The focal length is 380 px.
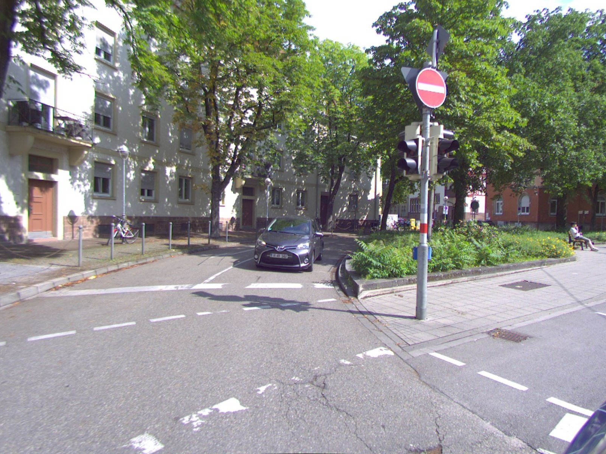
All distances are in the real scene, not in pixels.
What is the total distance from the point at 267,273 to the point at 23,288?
4.87 m

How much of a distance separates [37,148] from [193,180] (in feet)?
33.0

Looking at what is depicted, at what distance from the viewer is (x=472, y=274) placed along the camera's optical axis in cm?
949

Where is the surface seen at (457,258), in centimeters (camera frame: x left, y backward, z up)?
(-404, -978, -78)

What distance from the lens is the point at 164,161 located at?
2159cm

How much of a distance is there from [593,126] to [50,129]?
24.5 m

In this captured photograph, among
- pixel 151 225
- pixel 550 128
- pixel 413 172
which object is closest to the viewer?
pixel 413 172

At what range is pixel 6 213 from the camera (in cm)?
1301

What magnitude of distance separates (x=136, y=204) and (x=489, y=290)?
17.4 m

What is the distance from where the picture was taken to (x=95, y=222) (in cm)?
1716

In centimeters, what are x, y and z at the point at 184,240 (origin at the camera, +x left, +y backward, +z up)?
(544, -1733, -60)

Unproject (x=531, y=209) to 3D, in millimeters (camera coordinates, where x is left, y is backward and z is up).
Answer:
(-27166, -44315, 1980)

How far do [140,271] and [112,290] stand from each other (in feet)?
7.72

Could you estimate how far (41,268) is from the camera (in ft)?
28.3

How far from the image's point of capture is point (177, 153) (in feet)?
73.7

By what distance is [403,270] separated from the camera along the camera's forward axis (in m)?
8.57

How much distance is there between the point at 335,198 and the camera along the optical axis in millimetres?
36083

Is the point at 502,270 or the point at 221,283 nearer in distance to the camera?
the point at 221,283

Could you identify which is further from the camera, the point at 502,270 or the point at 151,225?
the point at 151,225

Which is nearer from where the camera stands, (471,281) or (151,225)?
(471,281)

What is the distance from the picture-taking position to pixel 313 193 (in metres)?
34.1

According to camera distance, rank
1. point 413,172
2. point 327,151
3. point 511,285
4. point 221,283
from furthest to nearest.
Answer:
1. point 327,151
2. point 511,285
3. point 221,283
4. point 413,172

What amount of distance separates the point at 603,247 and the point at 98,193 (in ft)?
79.2
